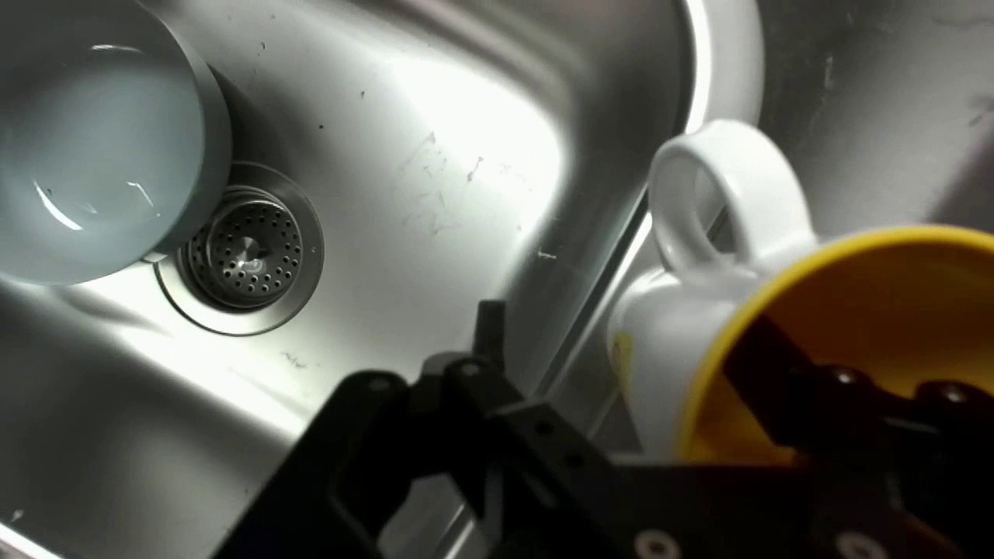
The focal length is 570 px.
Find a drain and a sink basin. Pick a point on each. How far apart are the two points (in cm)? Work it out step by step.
Drain: at (239, 278), depth ~ 39.5 cm
Sink basin: at (463, 121), depth ~ 37.6 cm
Gap in the image plane ~ 18.8 cm
Depth gap = 39.5 - 37.6 = 1.9 cm
Total distance = sqrt(gap in the image plane**2 + depth gap**2) = sqrt(18.8**2 + 1.9**2) = 18.9 cm
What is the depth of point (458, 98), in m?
0.375
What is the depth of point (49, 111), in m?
0.379
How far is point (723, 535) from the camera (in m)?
0.081
